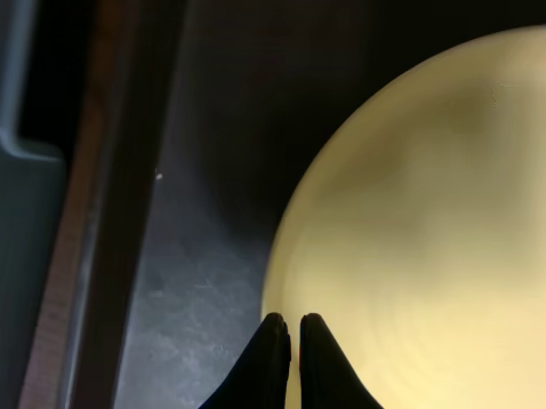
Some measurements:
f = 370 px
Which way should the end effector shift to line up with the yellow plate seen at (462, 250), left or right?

Going by the photo, right.

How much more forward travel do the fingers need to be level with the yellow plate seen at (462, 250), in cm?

4.3 centimeters forward.

